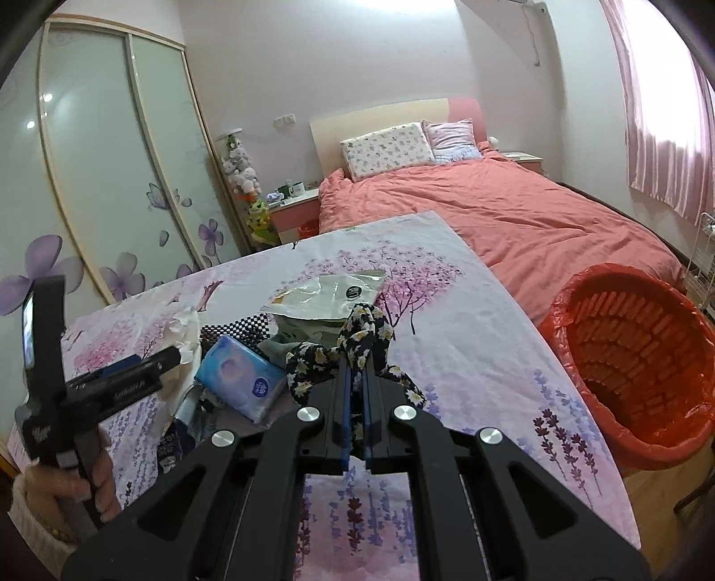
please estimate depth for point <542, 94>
about 170.6 centimetres
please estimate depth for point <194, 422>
about 18.3 centimetres
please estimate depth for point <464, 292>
about 28.4 centimetres
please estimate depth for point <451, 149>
about 181.9 centimetres
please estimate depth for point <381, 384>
about 9.2 centimetres
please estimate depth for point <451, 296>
about 28.3 centimetres
